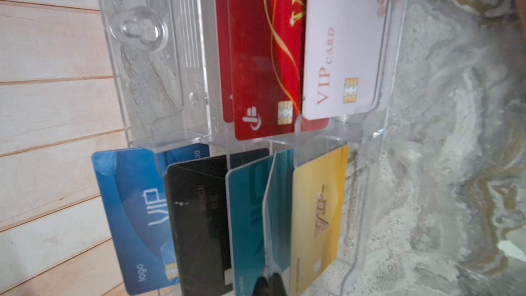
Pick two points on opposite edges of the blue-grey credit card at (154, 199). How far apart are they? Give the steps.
True size ≈ 8.0 cm
Opposite edges: (149, 150), (165, 286)
Size in pixels = sqrt((165 - 149)^2 + (286 - 150)^2) = 137 px
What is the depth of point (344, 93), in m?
0.118
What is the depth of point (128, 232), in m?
0.130
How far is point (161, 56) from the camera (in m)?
0.245
